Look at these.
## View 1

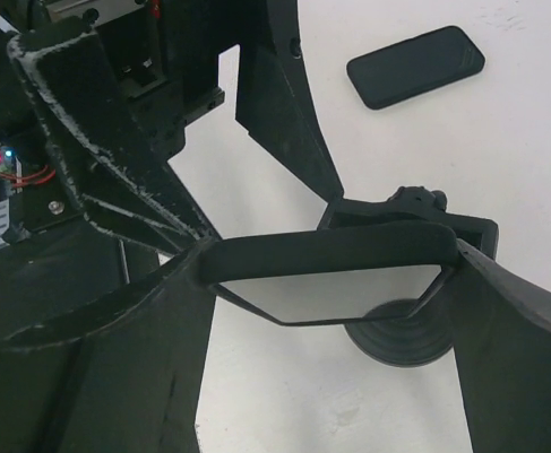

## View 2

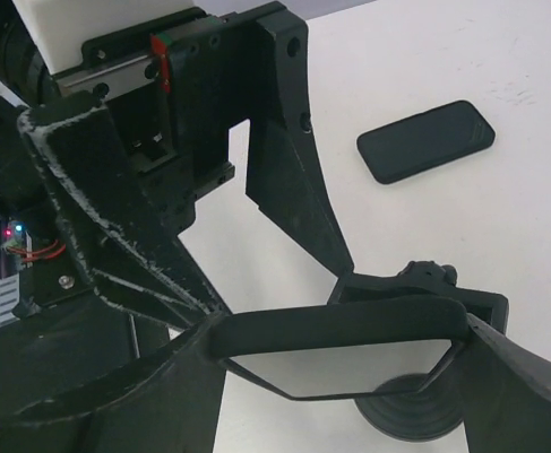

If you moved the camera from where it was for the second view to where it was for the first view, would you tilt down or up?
down
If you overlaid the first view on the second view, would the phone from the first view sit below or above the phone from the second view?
above
